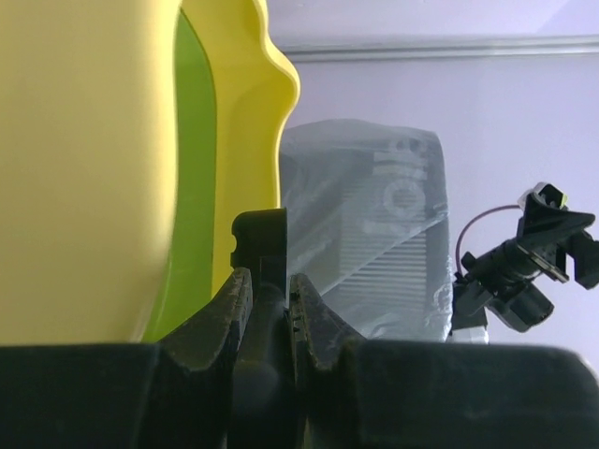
Q: Distance of point (74, 308) from the lens (millimetres)?
A: 109
Q: How far is point (225, 92) from where the picture was taken (millimetres)?
A: 351
Q: Less than 540 mm from the camera: is that where point (391, 238) is? Write 1 for yes and 0 for no.
A: 1
Q: Which one is less deep in the scene, point (472, 26) or point (576, 265)?
A: point (576, 265)
Q: Is the gap between the camera and point (483, 161) smaller than 480 mm? Write 1 for yes and 0 for no.
A: 0
Q: Depth estimate for point (2, 255), please. (Unit: millimetres)
A: 102
